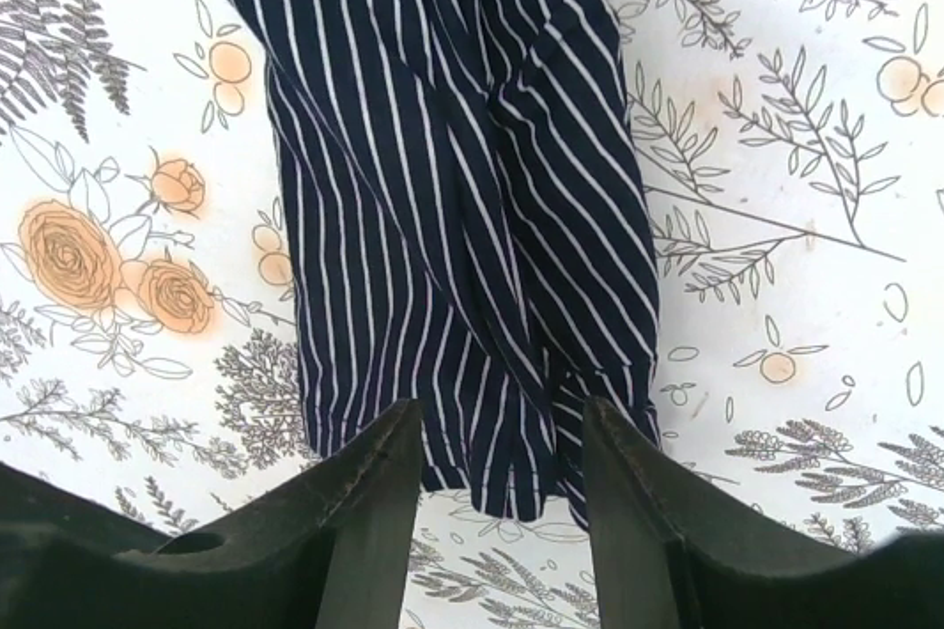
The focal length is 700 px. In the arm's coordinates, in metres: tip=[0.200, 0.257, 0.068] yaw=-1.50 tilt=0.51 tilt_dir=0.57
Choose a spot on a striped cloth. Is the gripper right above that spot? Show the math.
Striped cloth: at (433, 27)
Spot straight below the gripper: (526, 366)
Error right in the picture ≈ -0.026 m
Error up in the picture ≈ 0.076 m
Picture right, in the arm's axes = (cos(yaw), sin(yaw)) = (cos(-1.50), sin(-1.50)) = (0.071, -0.997)
Picture up, in the arm's axes = (-sin(yaw), cos(yaw)) = (0.997, 0.071)
Move = error right · picture right + error up · picture up = -0.026 · (0.071, -0.997) + 0.076 · (0.997, 0.071) = (0.074, 0.031) m
Goal = tip + move = (0.200, 0.257) + (0.074, 0.031) = (0.274, 0.288) m
Length of the move = √(0.074² + 0.031²) = 0.080 m
Lined up (within 0.02 m)? 0.080 ≥ 0.02, so no
